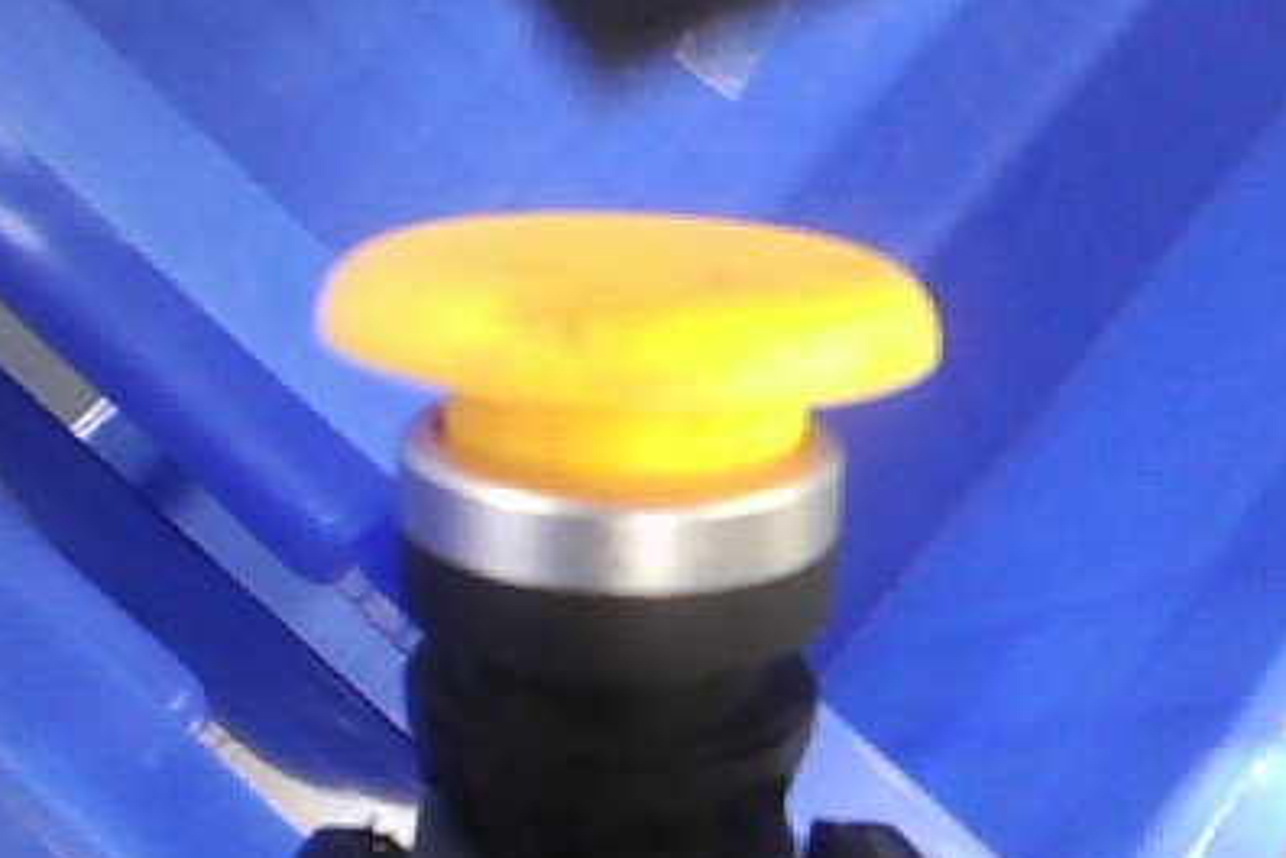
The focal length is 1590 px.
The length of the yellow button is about 39 mm.
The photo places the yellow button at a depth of 96 mm.
